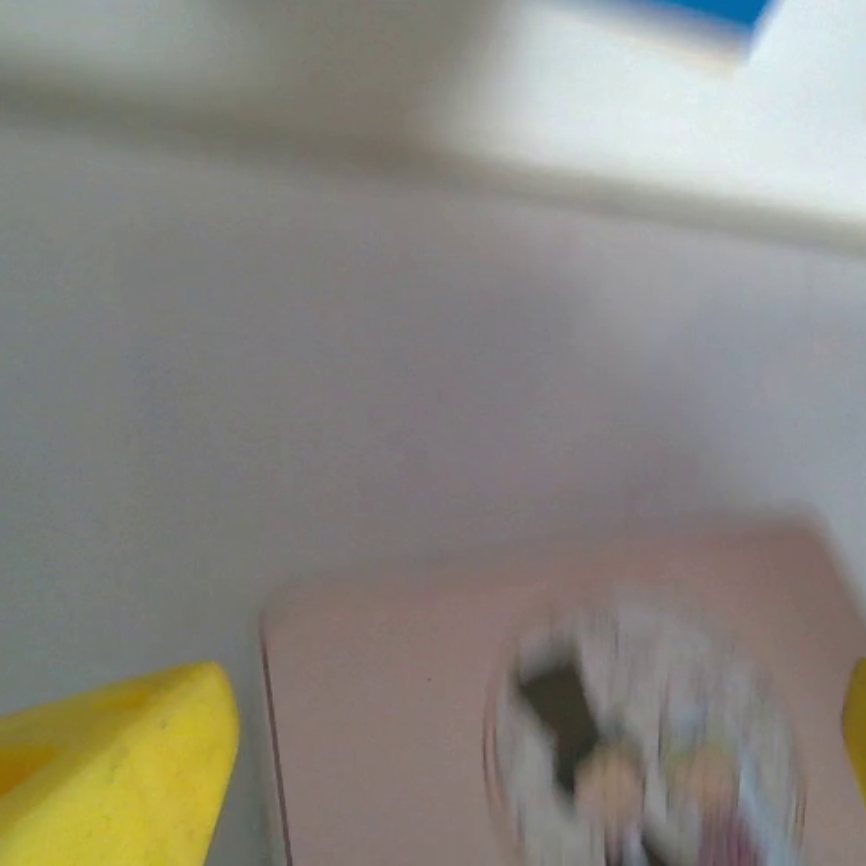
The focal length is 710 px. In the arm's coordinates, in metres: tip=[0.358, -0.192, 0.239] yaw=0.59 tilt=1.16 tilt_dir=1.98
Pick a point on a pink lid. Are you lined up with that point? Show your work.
Pink lid: pixel (381, 702)
Where the gripper would land if lowered vertically: (355, 847)
Offset right in the image ~ 0.002 m
Offset up in the image ~ 0.039 m
Image right, in the arm's axes = (cos(yaw), sin(yaw)) = (cos(0.59), sin(0.59)) = (0.831, 0.556)
Image up, in the arm's axes = (-sin(yaw), cos(yaw)) = (-0.556, 0.831)
Move = offset right * image right + offset up * image up = 0.002 * (0.831, 0.556) + 0.039 * (-0.556, 0.831) = (-0.020, 0.034) m
Goal = tip + move = (0.358, -0.192) + (-0.020, 0.034) = (0.338, -0.158) m
Distance to move = sqrt((-0.020)**2 + 0.034**2) = 0.039 m
Lined up (within 0.02 m)? 0.039 >= 0.02, so no
